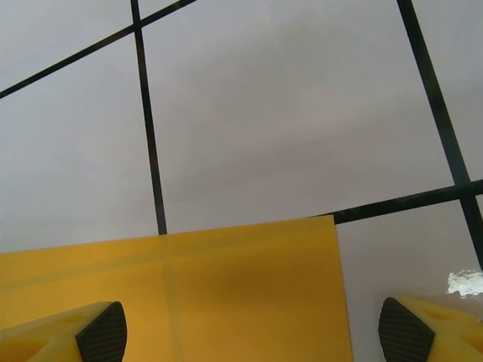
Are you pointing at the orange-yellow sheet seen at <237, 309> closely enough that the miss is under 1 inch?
Yes.

